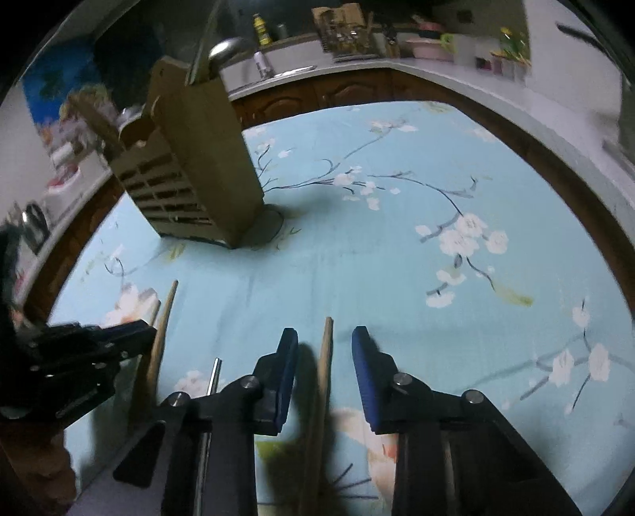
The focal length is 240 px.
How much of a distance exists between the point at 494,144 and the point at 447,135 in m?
0.067

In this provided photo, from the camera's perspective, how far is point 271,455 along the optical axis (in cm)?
9.5

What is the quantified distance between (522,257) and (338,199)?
0.157 m

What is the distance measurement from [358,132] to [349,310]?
10.68 inches

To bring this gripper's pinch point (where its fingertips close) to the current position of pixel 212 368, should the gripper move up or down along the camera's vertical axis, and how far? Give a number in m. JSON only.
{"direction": "down", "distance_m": 0.023}

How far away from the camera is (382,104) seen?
38.0 cm

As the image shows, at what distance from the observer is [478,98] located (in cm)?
28.2

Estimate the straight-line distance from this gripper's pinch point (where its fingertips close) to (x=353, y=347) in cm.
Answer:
2.1

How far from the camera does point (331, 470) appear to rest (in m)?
0.086

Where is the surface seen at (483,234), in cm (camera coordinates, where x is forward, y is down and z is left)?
(14.8, -2.8, -11.7)

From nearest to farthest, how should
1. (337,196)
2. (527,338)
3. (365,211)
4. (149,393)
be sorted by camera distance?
(527,338)
(149,393)
(365,211)
(337,196)

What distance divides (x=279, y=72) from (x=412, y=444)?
1784mm

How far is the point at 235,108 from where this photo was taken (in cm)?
96.0

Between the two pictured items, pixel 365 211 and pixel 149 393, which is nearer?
pixel 149 393

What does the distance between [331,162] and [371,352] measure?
0.222 m

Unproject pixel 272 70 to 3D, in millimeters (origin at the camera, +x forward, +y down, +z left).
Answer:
(1143, -1294, 325)

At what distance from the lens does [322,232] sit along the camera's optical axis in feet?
0.603

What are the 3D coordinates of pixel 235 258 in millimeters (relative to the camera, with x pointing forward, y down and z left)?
(189, -11, 70)

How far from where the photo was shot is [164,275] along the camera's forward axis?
0.200 m

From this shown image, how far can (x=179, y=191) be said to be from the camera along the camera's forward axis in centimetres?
16.6

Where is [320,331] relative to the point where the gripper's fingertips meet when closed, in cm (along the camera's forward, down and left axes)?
(0.5, -0.3, 0.2)

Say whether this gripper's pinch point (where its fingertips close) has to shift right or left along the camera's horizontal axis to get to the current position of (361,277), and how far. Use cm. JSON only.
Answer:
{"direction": "right", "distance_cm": 2.3}

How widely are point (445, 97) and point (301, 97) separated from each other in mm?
771

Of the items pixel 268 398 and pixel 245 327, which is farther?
pixel 245 327

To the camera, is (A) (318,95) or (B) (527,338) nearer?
(B) (527,338)

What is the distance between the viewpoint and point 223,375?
0.128 metres

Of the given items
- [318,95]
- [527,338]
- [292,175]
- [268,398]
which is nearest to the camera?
[268,398]
